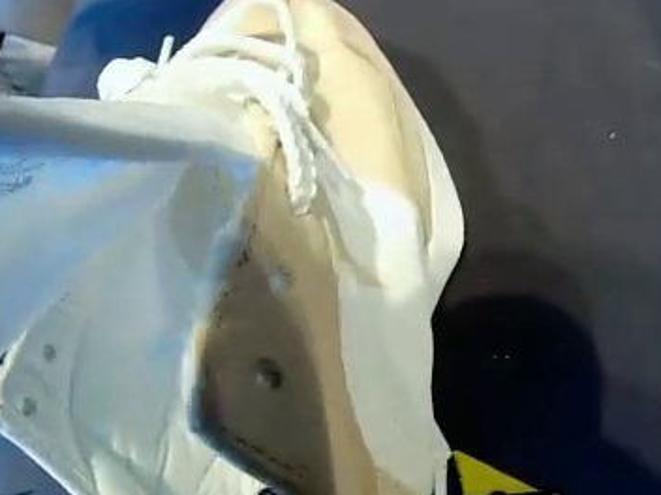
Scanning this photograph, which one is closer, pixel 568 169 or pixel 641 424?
pixel 641 424

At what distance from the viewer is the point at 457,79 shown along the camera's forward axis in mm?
164

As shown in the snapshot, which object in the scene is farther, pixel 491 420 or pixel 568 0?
pixel 568 0

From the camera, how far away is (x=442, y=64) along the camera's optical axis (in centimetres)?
16.8

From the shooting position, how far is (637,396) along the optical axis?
10.6cm

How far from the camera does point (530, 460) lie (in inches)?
4.64

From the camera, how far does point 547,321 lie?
0.13 m

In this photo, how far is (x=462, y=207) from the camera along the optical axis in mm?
149

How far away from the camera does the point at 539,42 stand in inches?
6.02

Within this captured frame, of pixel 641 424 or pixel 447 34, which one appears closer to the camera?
pixel 641 424

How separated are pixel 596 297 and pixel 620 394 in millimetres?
39

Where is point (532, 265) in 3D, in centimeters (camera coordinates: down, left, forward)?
(0.5, -7.5, 13.4)

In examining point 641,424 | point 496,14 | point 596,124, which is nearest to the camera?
point 641,424

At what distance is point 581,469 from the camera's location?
10.9cm

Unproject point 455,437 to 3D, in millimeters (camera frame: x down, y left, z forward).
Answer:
(72, -46, 131)

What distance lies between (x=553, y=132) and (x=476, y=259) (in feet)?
0.21

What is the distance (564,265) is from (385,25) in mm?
151

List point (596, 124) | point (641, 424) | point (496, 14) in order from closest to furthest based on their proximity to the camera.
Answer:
point (641, 424) < point (596, 124) < point (496, 14)

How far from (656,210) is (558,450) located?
105 mm

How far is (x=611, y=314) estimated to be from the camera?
118mm

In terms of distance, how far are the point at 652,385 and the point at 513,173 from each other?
102mm

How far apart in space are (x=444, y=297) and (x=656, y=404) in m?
0.10

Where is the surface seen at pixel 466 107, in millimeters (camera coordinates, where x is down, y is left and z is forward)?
(-63, -56, 159)
